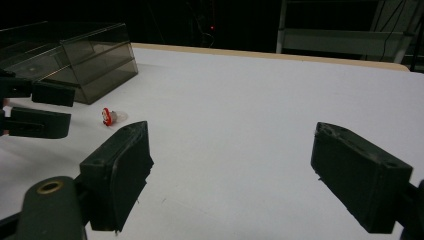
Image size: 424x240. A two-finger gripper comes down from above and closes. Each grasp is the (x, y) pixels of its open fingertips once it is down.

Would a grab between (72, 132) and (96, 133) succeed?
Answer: No

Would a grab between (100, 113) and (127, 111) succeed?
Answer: No

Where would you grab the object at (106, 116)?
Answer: [[98, 119], [120, 120]]

